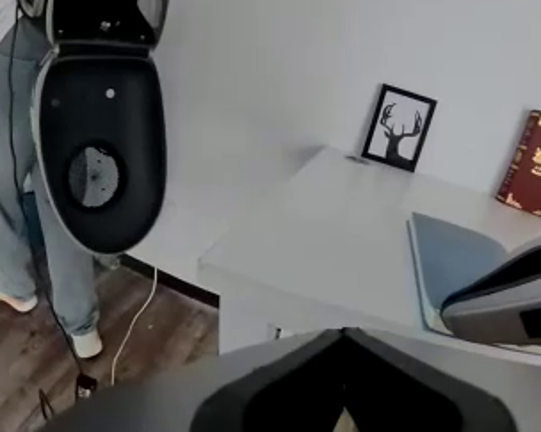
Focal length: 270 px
The camera depth at the spot at 460,180 is 23.4 inches.
In the comparison between the spot at 100,280 and the spot at 509,61, the closer to the camera is the spot at 509,61.
The direct distance between the spot at 100,280 and the spot at 301,256 works out to 44.1 inches.
The spot at 301,256 lies at roughly 9.6 inches from the camera.
In this photo, of the spot at 504,340 and the spot at 191,189, the one closer to the camera is the spot at 504,340.
